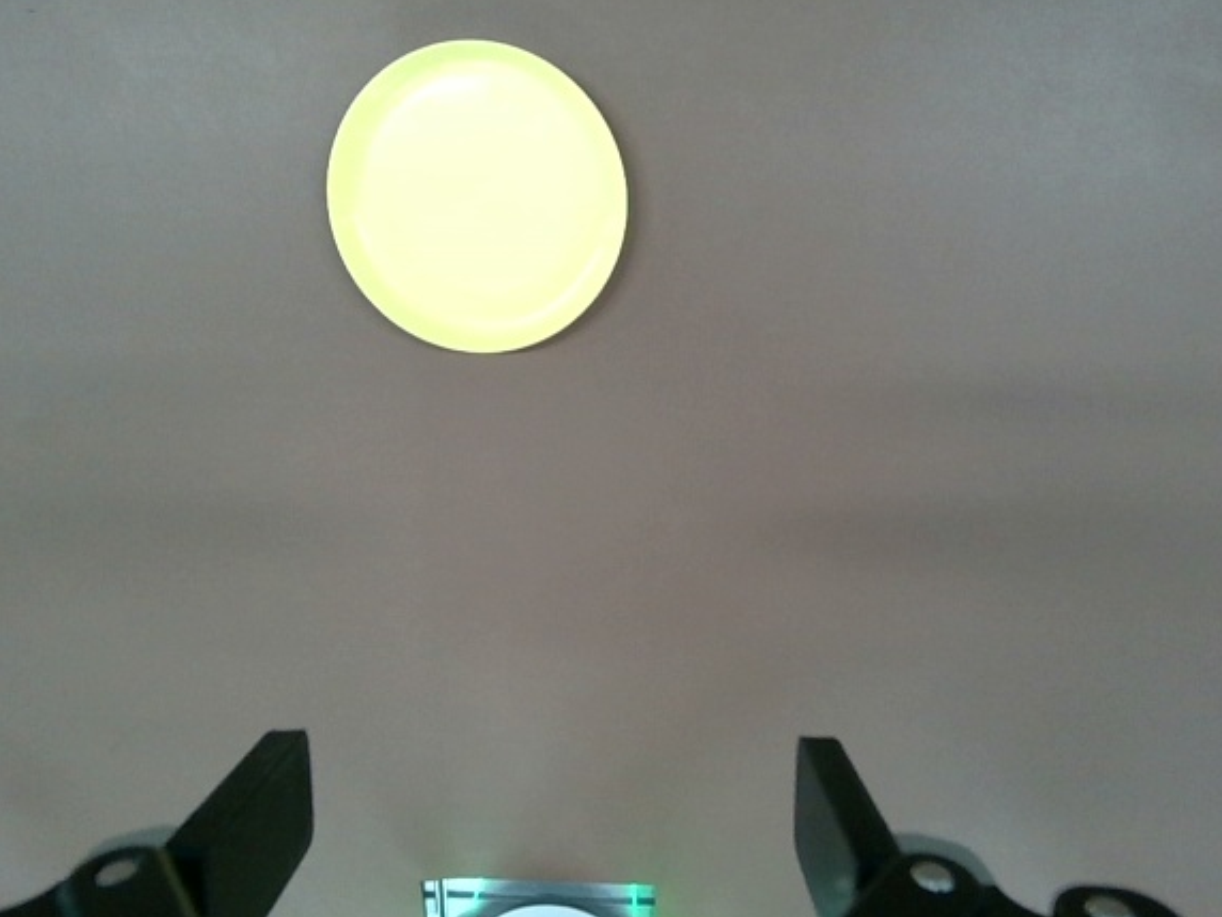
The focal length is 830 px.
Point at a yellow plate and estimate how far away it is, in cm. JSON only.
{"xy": [475, 176], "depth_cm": 51.8}
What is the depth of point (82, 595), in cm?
61.6
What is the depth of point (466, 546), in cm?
59.9
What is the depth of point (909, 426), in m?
0.566
